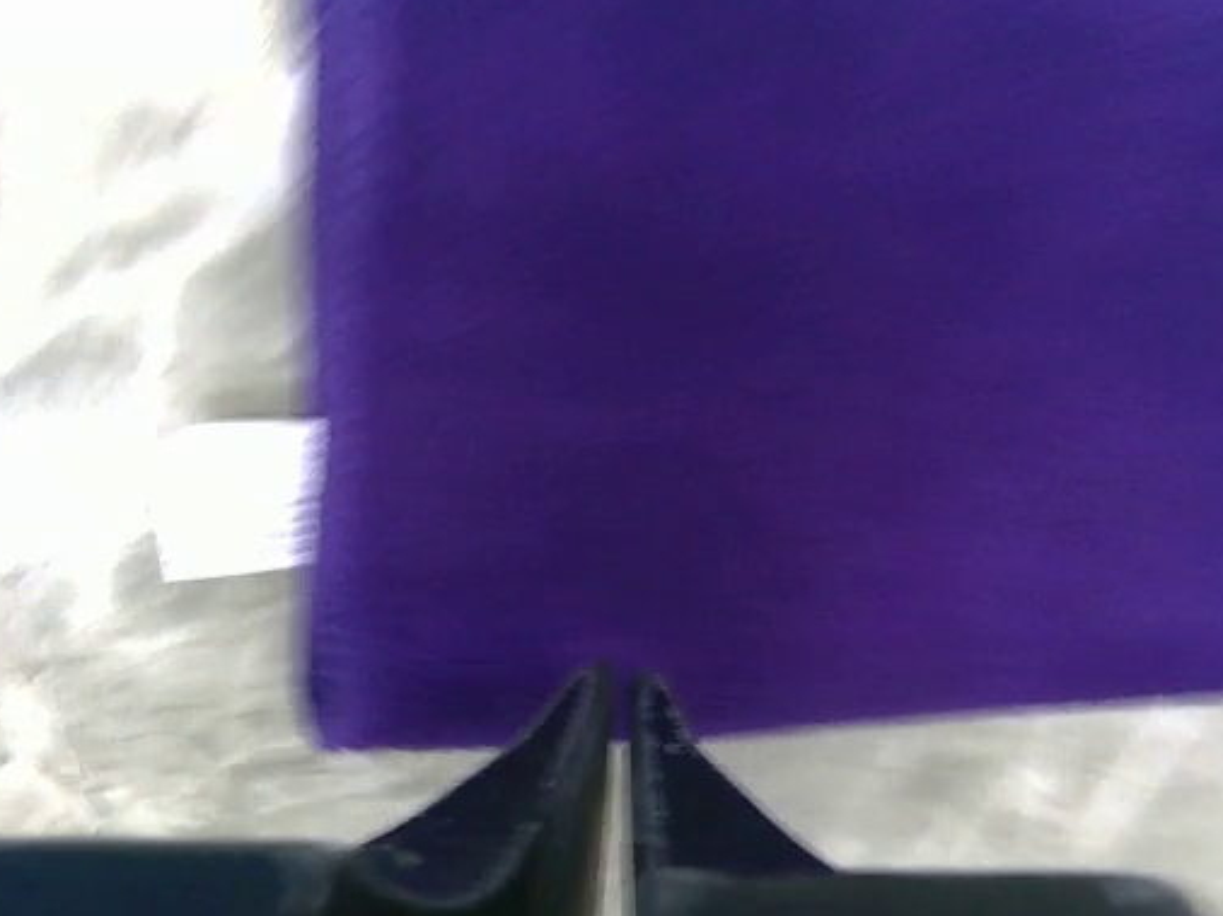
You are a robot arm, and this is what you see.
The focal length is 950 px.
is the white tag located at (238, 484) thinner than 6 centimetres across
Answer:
Yep
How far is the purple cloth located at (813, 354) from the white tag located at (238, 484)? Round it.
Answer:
Just about 11 centimetres.
